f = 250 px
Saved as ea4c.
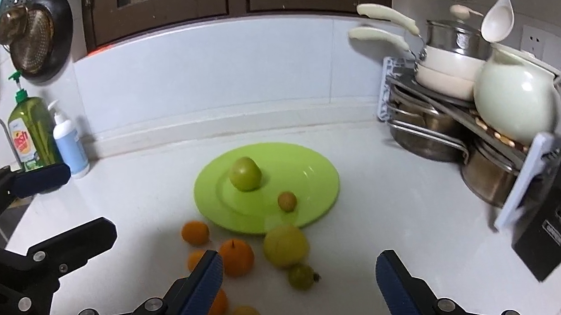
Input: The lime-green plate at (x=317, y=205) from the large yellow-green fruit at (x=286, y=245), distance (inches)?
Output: 4.0 in
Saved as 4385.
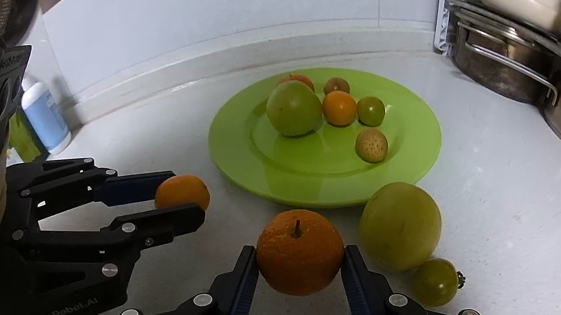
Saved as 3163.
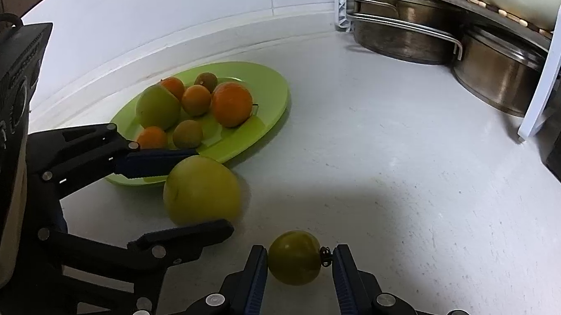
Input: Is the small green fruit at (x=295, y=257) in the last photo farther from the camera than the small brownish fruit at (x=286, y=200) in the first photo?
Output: no
